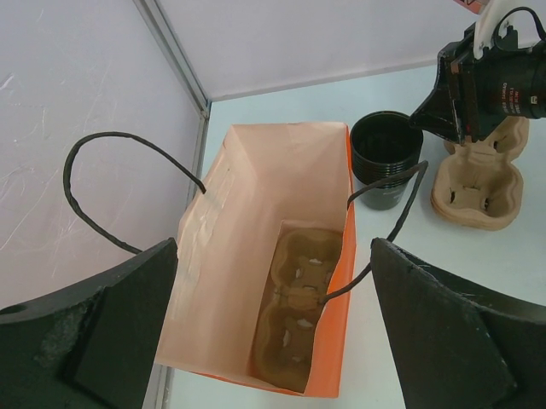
1. Which sits nearest the claw tips: the orange paper bag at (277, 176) or the smooth black cup?
the orange paper bag
